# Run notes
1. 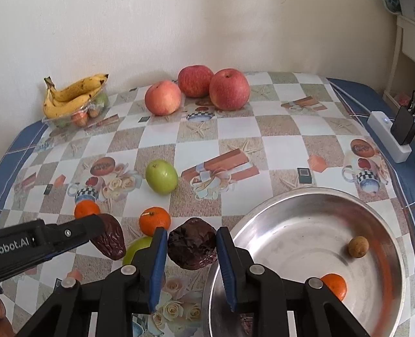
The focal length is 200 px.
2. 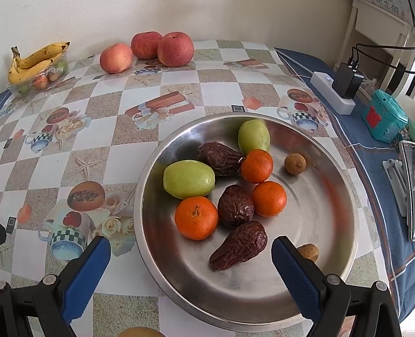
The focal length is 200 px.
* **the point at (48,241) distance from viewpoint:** 16.1 centimetres
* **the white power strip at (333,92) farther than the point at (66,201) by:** 13.3 centimetres
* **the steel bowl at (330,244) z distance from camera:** 17.6 centimetres
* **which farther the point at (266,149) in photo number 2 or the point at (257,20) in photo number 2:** The point at (257,20) in photo number 2
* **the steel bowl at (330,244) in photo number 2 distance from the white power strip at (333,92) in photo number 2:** 30.7 centimetres
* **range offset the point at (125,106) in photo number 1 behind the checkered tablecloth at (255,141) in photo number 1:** 15.1 centimetres
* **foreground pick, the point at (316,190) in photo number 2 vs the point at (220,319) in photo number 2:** The point at (220,319) in photo number 2
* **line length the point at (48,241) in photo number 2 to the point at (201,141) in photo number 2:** 21.9 centimetres
